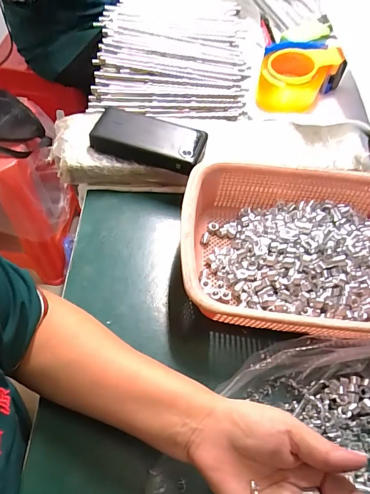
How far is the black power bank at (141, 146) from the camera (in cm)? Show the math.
Edges: (92, 128), (202, 155)
True span: about 15.7 cm
Apparent span = sqrt((202 - 92)^2 + (155 - 128)^2) = 113 px
Focal length: about 360 px
Depth = focal length * true span / apparent span = 360 * 15.7 / 113 = 50.0 cm
